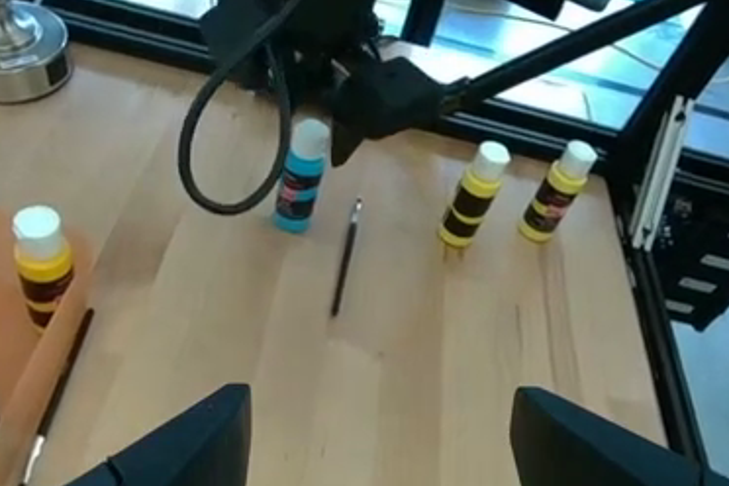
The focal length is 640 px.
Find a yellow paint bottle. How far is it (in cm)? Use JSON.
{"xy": [44, 249], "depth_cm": 38.1}
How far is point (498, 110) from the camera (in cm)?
71.8
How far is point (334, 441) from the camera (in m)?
0.441
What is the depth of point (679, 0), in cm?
55.8
